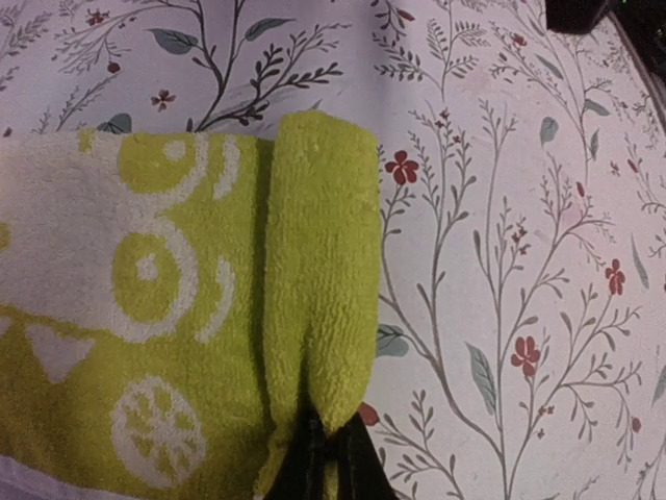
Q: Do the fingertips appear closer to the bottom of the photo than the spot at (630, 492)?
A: no
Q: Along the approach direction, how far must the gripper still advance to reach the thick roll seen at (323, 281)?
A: 1.5cm
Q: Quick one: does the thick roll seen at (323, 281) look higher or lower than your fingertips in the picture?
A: higher
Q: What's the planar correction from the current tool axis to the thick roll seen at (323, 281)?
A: 0.2cm to the left, 4.0cm up
